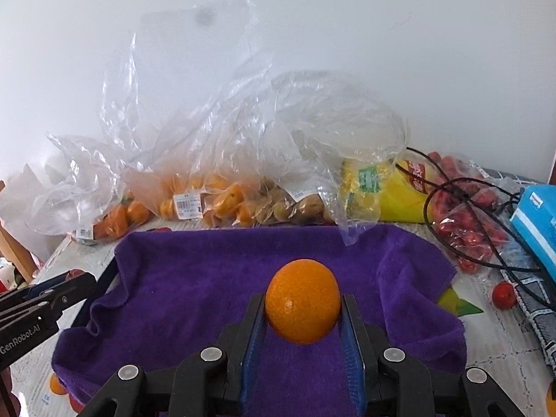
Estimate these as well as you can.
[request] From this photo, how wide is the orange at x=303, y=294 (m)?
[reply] 0.030 m.
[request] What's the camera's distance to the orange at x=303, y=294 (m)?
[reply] 0.104 m.
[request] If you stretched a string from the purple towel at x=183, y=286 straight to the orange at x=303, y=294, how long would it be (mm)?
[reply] 221 mm.
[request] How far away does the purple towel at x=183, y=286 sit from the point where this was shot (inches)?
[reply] 11.0 in.
